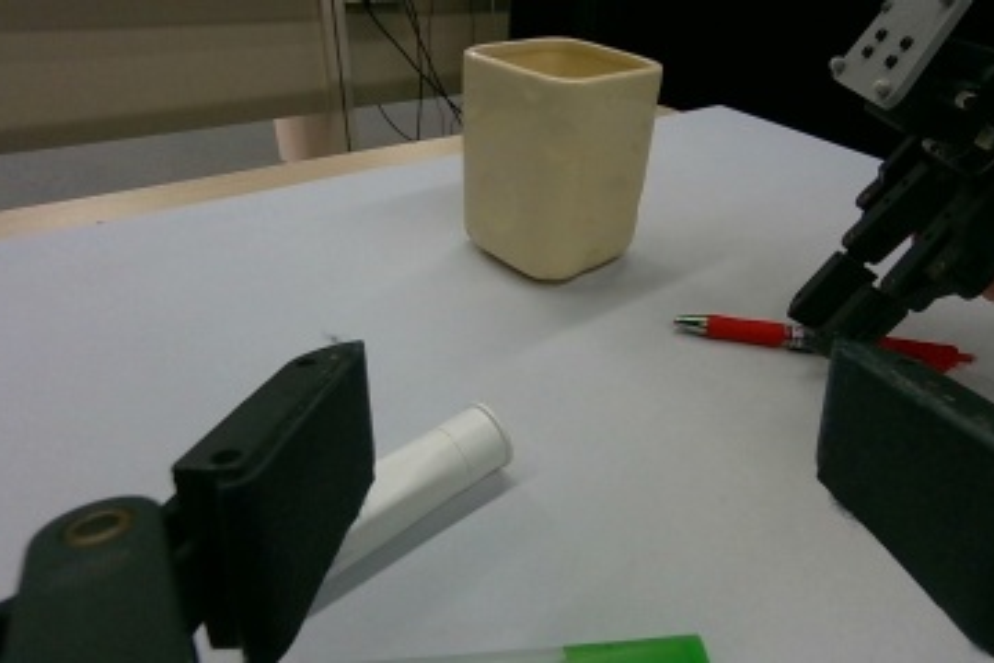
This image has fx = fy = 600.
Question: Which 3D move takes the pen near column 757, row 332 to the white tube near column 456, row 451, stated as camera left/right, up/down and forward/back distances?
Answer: 13.7 centimeters left, 4.1 centimeters down and 9.6 centimeters back

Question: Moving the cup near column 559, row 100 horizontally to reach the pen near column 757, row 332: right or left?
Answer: right

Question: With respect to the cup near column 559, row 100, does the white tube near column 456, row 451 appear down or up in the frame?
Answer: down

